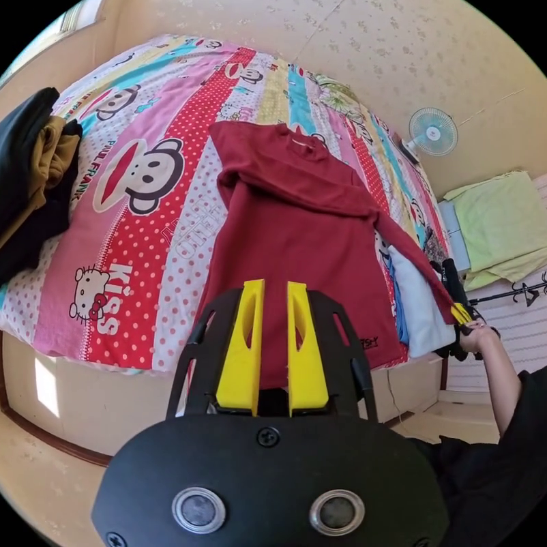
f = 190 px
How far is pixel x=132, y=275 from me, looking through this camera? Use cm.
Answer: 25.9 centimeters
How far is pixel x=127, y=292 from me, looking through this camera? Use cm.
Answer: 24.6 centimeters
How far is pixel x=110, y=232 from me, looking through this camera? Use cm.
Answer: 26.1 centimeters
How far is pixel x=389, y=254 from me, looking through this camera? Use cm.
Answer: 55.0 centimeters
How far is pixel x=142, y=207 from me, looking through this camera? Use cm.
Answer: 30.2 centimeters
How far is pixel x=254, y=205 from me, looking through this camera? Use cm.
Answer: 38.1 centimeters
